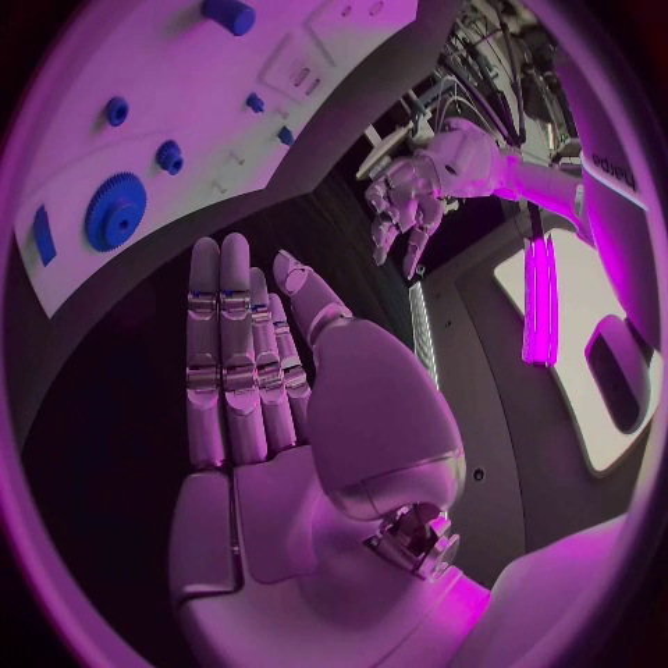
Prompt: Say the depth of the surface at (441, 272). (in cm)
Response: 265 cm

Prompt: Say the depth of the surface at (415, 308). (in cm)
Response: 259 cm

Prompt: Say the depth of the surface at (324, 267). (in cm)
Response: 128 cm

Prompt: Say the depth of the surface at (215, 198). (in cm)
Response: 22 cm

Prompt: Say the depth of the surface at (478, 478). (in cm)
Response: 94 cm

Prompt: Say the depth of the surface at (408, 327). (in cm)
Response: 224 cm

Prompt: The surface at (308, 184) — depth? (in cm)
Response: 60 cm

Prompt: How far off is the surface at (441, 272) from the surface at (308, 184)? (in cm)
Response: 282 cm

